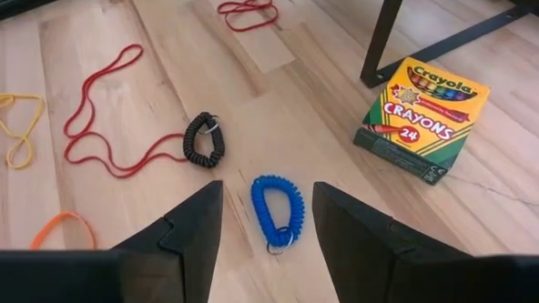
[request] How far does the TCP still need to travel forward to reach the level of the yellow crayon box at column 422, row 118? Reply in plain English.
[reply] Measured along the approach axis, the fingertips are short of the yellow crayon box at column 422, row 118 by 13.4 centimeters.
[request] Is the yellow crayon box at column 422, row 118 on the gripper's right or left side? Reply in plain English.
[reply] From the hand's current position, the yellow crayon box at column 422, row 118 is to the right.
